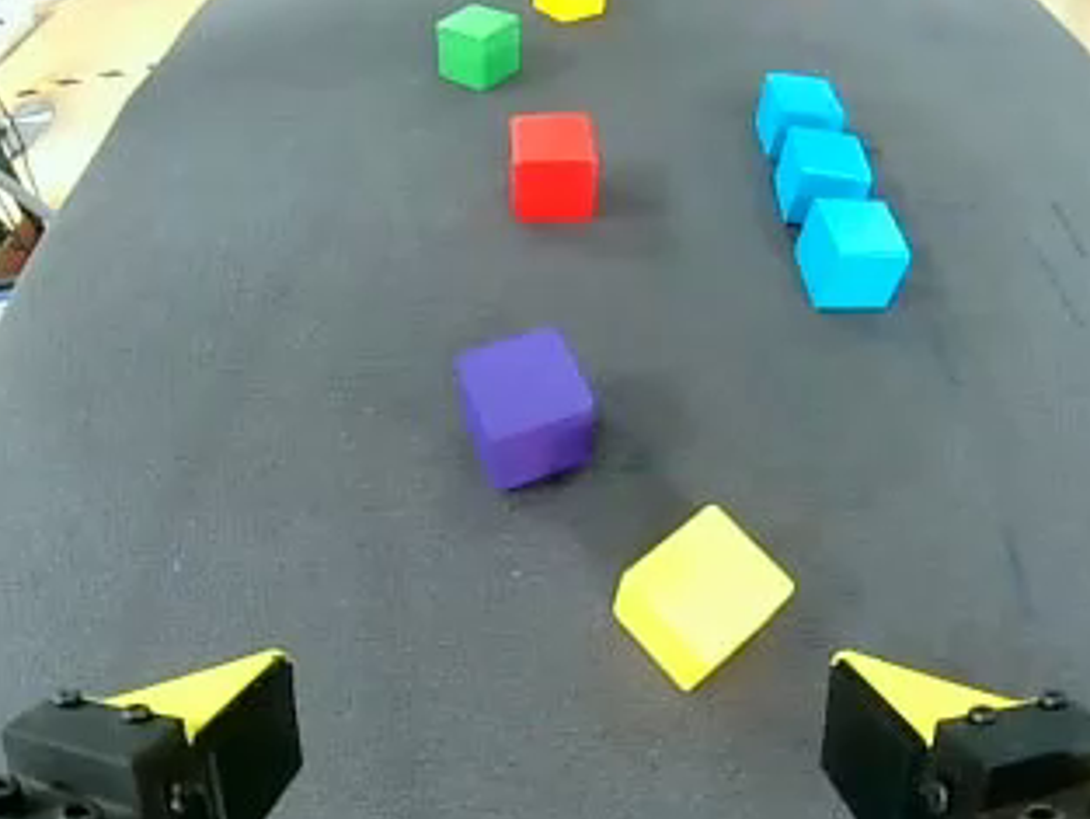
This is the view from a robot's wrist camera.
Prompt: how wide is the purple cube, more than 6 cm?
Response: no

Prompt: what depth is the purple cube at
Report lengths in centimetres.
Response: approx. 19.1 cm

